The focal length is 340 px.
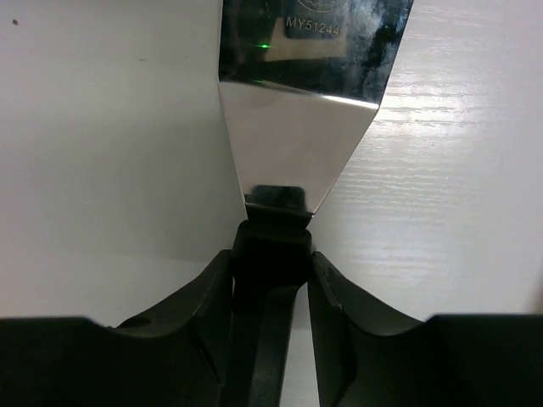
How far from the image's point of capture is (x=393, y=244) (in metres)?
0.146

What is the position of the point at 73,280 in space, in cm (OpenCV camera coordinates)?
(-9.6, 3.4, 15.6)

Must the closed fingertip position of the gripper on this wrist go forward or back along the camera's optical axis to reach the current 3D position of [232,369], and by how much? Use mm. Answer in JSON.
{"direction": "back", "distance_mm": 22}

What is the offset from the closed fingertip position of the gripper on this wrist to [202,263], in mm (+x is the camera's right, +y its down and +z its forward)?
(-31, 4, 2)

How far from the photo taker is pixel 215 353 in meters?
0.093

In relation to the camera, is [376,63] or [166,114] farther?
[166,114]

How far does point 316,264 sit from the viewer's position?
0.404ft

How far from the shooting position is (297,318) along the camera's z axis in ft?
0.528

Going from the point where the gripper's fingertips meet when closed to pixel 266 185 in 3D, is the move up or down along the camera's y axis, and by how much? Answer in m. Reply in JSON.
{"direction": "up", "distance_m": 0.030}

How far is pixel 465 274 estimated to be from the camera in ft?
0.495

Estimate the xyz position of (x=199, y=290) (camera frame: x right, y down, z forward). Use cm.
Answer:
(-2.3, 2.4, 9.7)

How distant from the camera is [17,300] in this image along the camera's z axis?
16.1 cm

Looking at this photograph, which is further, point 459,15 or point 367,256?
point 367,256

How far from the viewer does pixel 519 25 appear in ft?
0.379

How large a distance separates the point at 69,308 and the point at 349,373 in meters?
0.150

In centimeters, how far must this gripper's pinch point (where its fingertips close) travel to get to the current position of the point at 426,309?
7.9

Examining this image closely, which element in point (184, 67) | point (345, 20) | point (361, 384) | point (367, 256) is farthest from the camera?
point (367, 256)

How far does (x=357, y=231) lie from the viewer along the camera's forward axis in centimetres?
14.4

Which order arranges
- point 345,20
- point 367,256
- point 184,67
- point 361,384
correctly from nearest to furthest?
point 361,384
point 345,20
point 184,67
point 367,256

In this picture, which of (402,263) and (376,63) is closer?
(376,63)

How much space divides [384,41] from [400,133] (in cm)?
3.7

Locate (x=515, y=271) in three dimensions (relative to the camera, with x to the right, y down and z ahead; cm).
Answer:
(10.8, 2.9, 15.0)

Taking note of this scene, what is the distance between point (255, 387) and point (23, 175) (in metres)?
0.129

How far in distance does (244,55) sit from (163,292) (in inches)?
4.40

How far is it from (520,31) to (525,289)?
0.363 feet

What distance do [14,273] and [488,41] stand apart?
8.71 inches

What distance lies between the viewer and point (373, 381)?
2.21 inches
